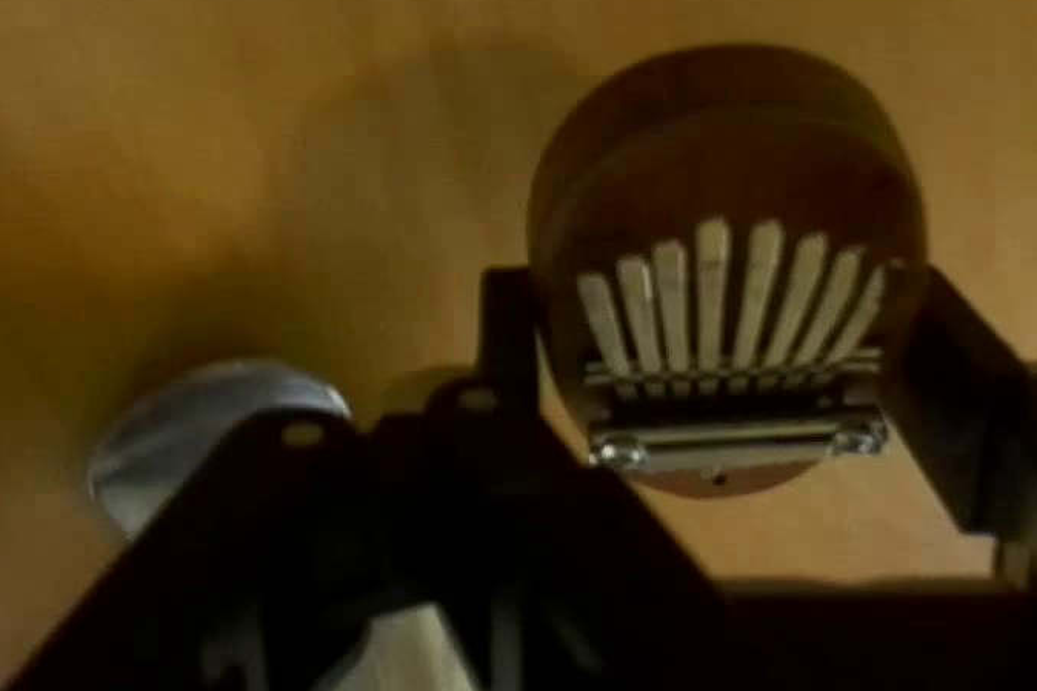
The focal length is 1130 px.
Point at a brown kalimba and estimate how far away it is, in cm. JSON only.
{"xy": [734, 162], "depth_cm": 13.3}
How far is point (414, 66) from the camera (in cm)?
17.2
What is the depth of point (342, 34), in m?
0.168
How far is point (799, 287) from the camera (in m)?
0.139
